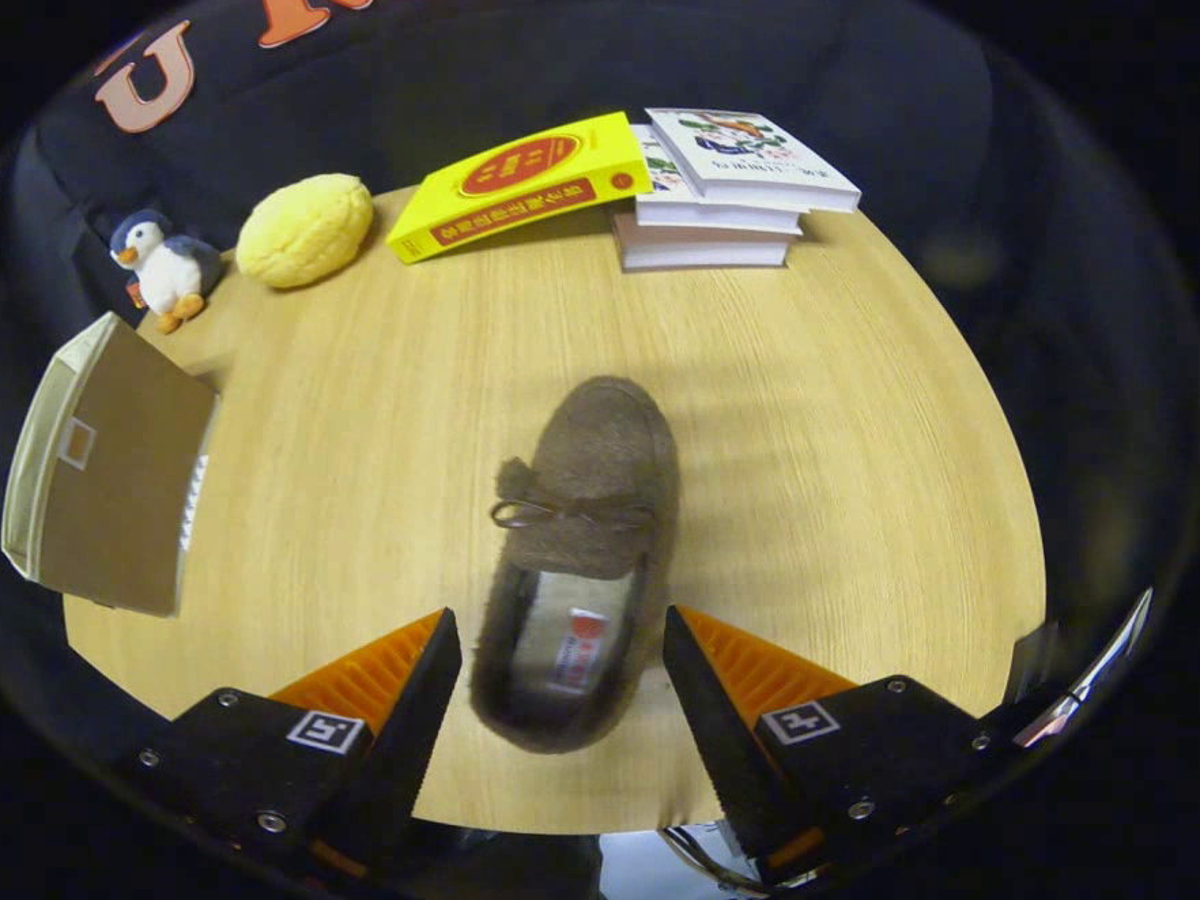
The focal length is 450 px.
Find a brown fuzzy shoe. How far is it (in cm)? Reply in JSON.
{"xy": [580, 543], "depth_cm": 19.1}
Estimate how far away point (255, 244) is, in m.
0.347
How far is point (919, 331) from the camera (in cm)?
29.0
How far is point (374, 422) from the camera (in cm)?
33.0
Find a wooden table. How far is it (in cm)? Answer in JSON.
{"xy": [831, 448], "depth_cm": 26.5}
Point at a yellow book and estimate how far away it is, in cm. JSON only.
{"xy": [519, 185], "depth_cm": 33.6}
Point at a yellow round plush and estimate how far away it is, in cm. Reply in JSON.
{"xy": [305, 232], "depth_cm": 35.7}
